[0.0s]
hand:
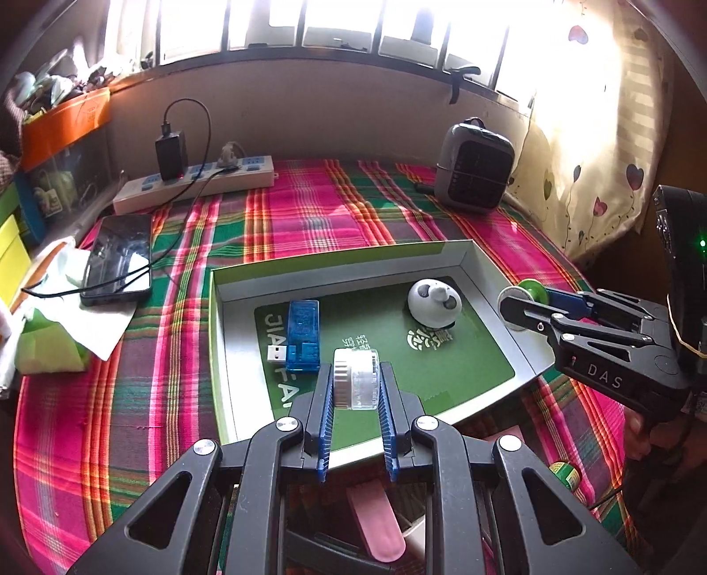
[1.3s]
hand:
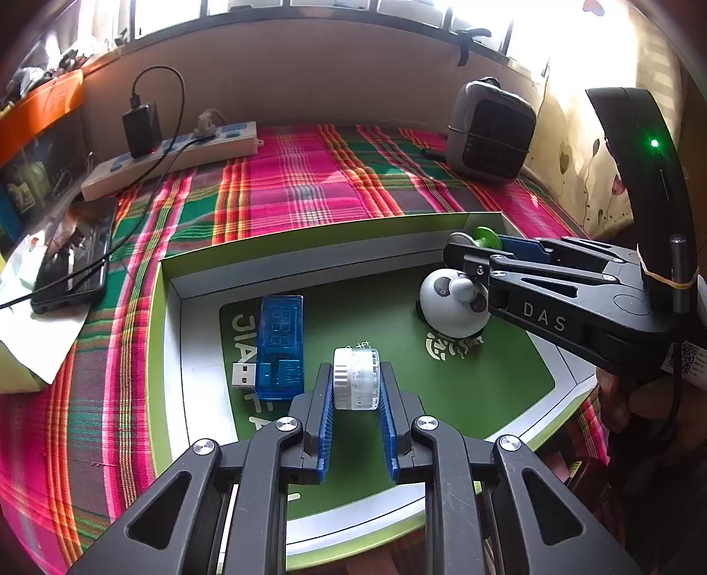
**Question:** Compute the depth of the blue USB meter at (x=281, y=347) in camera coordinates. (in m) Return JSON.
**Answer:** {"answer_m": 0.119}

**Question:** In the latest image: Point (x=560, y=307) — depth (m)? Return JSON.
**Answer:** {"answer_m": 0.074}

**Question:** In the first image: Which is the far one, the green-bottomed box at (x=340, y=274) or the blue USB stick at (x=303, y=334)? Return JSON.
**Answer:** {"answer": "green-bottomed box"}

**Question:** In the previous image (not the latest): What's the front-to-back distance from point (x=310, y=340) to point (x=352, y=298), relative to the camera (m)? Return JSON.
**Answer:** {"answer_m": 0.049}

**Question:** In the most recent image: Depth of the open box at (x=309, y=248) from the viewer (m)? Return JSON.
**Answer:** {"answer_m": 0.152}

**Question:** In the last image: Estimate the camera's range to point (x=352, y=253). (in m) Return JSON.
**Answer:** {"answer_m": 0.165}

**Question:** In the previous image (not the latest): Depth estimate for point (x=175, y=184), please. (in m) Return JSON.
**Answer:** {"answer_m": 0.292}

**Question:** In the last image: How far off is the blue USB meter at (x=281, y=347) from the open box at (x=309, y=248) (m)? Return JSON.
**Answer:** {"answer_m": 0.062}

